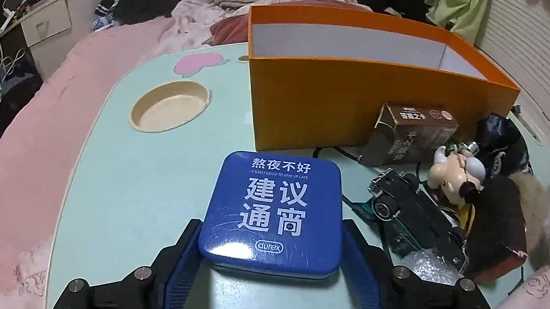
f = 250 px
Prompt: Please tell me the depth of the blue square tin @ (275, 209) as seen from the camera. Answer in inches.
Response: 4.5 in

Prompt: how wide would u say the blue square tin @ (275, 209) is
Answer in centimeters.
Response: 6.4 cm

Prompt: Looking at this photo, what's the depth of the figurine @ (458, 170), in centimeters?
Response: 11.9 cm

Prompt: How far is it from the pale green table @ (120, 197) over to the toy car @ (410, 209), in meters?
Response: 0.174 m

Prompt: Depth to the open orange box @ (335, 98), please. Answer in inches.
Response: 5.3 in

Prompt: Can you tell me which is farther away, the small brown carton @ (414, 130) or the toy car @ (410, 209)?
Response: the small brown carton

